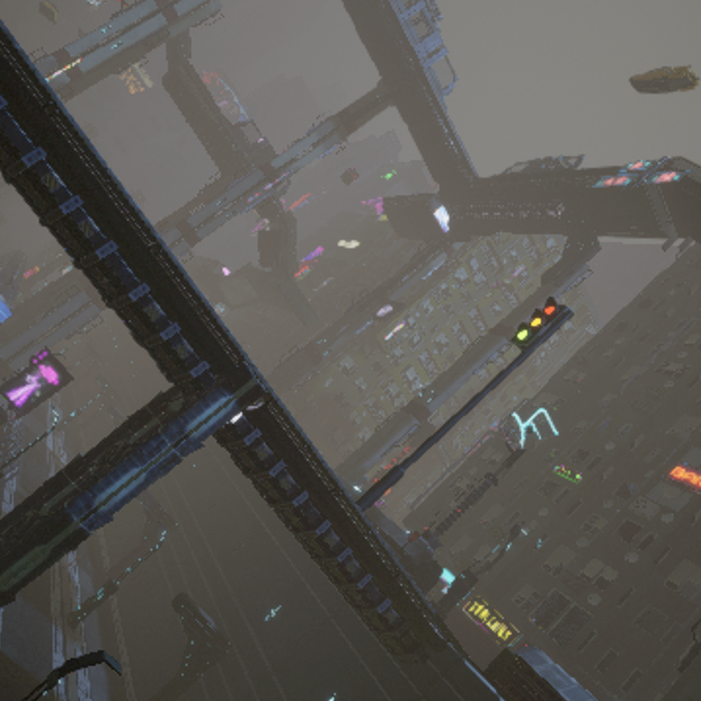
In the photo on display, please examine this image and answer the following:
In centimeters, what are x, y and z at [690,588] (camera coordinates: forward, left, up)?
(3237, -1698, -1183)

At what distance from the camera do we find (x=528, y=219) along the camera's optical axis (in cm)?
5308

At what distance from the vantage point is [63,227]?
15.3 meters

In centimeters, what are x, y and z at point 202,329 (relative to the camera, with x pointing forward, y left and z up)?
(1683, 404, 62)

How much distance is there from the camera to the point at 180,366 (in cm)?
1728

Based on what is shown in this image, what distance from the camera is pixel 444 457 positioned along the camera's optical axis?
8087cm

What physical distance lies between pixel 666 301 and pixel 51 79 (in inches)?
1955

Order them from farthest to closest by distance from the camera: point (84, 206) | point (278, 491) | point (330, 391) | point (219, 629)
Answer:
point (330, 391)
point (219, 629)
point (278, 491)
point (84, 206)

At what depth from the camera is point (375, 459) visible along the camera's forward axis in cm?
4253

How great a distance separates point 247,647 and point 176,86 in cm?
5405

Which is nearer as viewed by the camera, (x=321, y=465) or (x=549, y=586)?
(x=321, y=465)

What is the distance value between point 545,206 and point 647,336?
12.6m

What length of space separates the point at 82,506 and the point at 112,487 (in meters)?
0.85

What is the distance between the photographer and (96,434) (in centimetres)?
6198

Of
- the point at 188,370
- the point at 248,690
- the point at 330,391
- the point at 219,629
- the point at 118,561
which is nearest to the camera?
the point at 188,370

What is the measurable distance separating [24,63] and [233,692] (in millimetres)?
24561

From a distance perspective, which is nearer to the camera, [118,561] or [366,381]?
[118,561]

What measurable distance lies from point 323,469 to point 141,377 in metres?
53.4

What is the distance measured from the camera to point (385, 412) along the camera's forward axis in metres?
79.0

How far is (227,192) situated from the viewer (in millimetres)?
53084

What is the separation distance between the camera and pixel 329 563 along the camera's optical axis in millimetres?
20672

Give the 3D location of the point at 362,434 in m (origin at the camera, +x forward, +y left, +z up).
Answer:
(77.27, -1.35, -10.07)

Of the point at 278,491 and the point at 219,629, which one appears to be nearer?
the point at 278,491
